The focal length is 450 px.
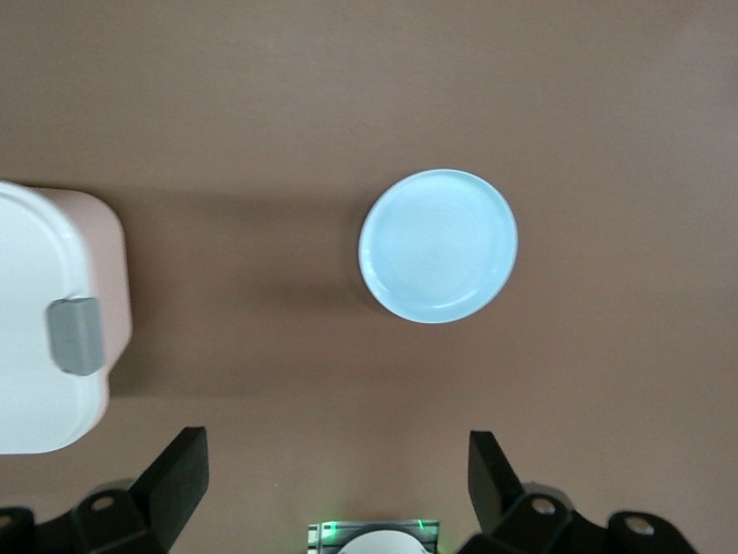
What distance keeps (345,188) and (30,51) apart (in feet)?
1.072

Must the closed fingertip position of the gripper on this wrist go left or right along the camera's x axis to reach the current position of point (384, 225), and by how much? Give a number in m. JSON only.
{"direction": "right", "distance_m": 0.025}

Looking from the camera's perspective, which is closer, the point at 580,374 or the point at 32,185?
the point at 32,185

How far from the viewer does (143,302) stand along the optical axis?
0.517 m

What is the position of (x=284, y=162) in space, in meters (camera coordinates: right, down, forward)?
(-0.095, -0.126, 0.482)

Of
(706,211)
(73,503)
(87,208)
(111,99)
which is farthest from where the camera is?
(73,503)

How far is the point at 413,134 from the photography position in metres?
0.488

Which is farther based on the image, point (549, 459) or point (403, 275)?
point (549, 459)

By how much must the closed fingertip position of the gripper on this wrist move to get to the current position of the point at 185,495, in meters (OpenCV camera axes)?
(-0.045, 0.005, -0.032)

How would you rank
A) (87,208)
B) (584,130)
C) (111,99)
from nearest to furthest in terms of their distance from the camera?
1. (87,208)
2. (111,99)
3. (584,130)

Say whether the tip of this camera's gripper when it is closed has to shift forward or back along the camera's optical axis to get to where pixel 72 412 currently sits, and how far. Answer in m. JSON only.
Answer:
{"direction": "forward", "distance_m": 0.217}

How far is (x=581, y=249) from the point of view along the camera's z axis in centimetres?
55.6

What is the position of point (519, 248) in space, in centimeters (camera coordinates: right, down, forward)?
(18.1, -3.7, 54.6)

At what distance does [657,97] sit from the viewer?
0.503 m

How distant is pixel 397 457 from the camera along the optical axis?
24.87 inches

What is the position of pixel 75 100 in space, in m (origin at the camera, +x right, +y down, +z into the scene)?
(-0.295, -0.177, 0.440)

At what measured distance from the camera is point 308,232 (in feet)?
1.676

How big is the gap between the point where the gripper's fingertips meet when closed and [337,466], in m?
0.507

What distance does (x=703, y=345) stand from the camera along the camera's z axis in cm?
62.5

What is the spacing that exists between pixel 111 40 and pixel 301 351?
1.259ft

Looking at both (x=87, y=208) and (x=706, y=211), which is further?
(x=706, y=211)

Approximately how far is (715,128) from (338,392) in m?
0.560

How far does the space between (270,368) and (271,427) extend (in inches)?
3.52

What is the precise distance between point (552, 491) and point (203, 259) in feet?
2.013

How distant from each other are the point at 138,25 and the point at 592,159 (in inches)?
19.77

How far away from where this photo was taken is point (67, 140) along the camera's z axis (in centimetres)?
45.1

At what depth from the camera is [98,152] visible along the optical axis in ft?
1.504
